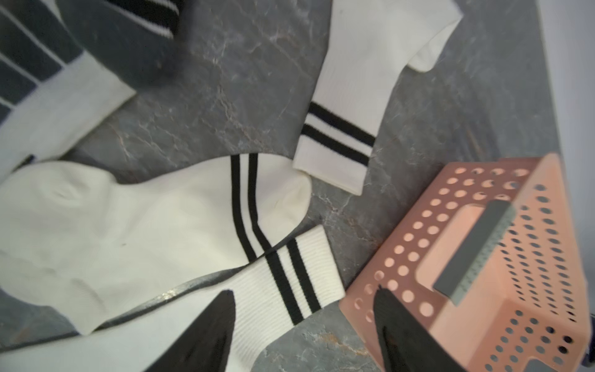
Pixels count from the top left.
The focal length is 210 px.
**Cropping away the half of the image without the part of the pink basket seen at <466, 321>, which half would be kept, right or left?**
Right.

**If a curtain were drawn across the photo starting from the right edge, would the pink basket seen at <466, 321> be hidden before the centre is?**
Yes.

